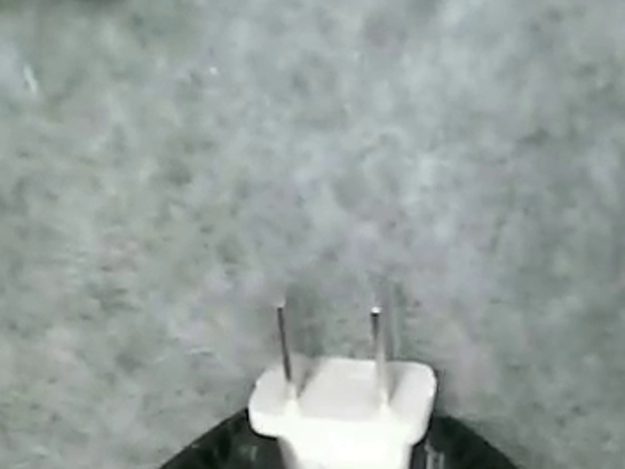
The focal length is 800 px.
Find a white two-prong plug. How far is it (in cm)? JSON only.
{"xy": [348, 420], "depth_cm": 10.6}
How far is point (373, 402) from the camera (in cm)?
10.8
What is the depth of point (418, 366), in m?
0.113
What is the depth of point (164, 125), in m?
0.099
